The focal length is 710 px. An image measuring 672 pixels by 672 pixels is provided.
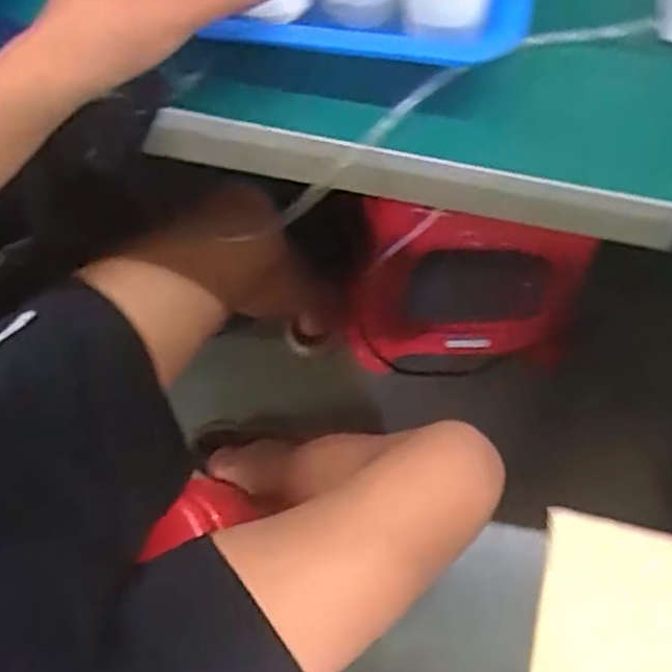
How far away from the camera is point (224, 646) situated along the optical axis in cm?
55.1

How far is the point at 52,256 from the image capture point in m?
0.625

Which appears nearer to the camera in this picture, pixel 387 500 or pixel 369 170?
pixel 369 170

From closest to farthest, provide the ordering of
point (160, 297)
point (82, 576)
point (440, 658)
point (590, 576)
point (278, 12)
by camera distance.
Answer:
point (590, 576) → point (278, 12) → point (82, 576) → point (160, 297) → point (440, 658)

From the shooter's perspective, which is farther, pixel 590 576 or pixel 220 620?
pixel 220 620

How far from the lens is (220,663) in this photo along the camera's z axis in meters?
0.542

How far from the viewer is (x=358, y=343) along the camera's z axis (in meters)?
1.147

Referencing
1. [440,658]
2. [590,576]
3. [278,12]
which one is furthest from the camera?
[440,658]

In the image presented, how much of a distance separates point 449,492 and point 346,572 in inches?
4.02

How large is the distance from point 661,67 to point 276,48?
10.31 inches

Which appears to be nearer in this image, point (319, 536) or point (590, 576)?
point (590, 576)

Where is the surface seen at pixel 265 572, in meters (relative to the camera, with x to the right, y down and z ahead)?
(-0.051, 0.184, 0.578)

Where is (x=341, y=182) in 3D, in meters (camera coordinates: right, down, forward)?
(0.006, -0.104, 0.480)

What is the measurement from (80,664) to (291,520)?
173 millimetres

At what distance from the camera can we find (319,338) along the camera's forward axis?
1160 mm

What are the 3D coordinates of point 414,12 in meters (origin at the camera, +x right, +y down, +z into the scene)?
(0.049, -0.198, 0.425)

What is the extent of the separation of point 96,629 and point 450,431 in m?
0.307

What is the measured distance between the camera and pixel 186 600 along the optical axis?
0.578 meters

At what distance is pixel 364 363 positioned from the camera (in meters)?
1.156

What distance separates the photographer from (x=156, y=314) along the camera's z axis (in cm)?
67.3

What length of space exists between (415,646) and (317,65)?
2.788 ft

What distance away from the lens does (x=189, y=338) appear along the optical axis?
0.696 m

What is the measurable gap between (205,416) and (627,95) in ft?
2.542
